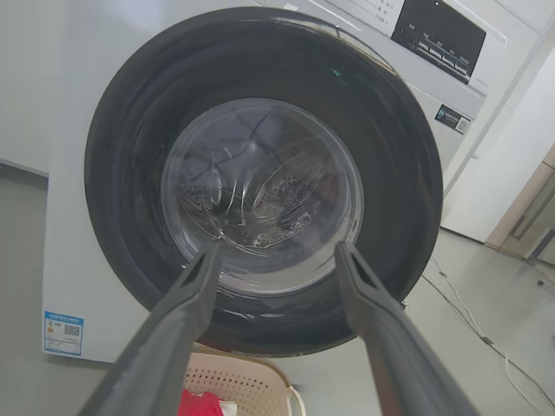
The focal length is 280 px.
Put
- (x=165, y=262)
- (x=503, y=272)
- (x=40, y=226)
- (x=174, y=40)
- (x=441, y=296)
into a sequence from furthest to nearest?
(x=503, y=272)
(x=441, y=296)
(x=40, y=226)
(x=165, y=262)
(x=174, y=40)

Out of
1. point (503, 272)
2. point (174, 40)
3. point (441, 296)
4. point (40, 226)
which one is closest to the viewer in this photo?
point (174, 40)

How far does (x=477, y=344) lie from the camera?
1256mm

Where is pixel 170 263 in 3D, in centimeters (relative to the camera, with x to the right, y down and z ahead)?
(-16.7, 8.8, 45.4)

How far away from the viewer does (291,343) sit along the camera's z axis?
44.1 centimetres

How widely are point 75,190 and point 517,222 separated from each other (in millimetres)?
4322

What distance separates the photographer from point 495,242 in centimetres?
343.9

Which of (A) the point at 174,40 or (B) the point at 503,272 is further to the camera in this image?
(B) the point at 503,272

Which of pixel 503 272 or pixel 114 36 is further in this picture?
pixel 503 272

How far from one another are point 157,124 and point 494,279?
279.9 centimetres

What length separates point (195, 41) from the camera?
32.0cm

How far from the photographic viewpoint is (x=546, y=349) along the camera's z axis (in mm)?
1484

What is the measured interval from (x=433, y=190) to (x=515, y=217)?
395.7 centimetres

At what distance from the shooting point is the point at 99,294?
483 millimetres

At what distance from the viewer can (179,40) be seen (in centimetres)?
32.2

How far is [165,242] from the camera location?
44.9 centimetres

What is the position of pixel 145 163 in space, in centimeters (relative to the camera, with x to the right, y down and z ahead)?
(-18.3, -6.1, 39.9)

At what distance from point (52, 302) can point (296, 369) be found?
0.492 m

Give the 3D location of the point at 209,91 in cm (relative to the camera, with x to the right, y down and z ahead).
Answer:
(-8.9, -15.4, 37.3)

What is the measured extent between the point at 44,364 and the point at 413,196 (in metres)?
0.710

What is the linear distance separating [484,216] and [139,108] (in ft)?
12.863

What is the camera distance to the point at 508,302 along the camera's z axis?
6.297ft

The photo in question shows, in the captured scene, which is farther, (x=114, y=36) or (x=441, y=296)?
(x=441, y=296)
